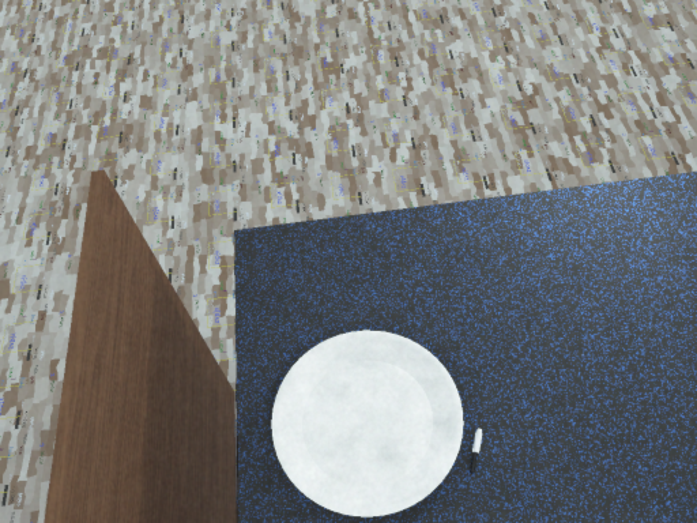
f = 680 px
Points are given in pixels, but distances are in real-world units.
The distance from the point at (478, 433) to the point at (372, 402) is 16.1 cm.
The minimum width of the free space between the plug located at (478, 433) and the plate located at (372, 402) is 2.4 cm.
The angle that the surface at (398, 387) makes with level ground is 0°.
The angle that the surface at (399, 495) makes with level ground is 25°.
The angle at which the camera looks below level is 57°.
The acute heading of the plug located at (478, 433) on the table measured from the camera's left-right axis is 74°.
